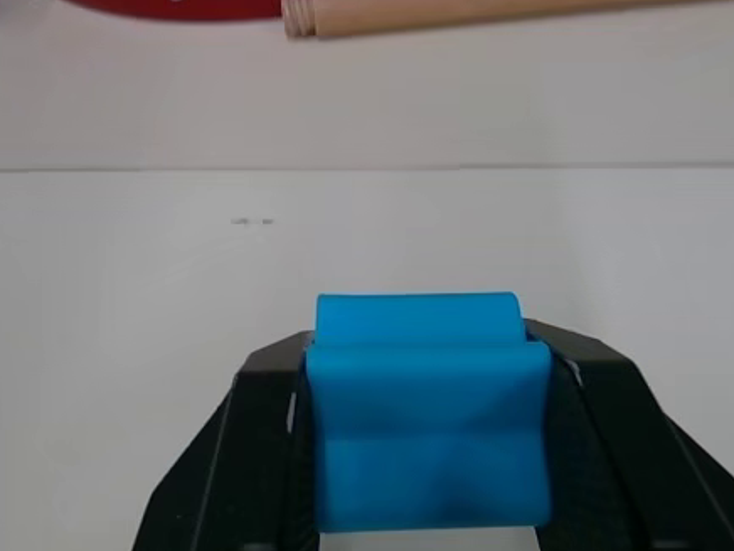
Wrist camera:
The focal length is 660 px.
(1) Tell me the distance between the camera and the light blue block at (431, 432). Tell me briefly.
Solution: Approximately 0.080 m.
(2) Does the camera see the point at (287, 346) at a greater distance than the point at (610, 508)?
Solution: yes
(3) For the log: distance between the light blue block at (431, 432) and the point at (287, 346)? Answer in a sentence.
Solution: That's roughly 0.021 m.
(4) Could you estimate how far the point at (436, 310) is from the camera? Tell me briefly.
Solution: Around 0.089 m.
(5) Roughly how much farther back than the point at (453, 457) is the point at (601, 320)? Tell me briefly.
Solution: 0.069 m.
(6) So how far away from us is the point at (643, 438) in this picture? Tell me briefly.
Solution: About 0.064 m.
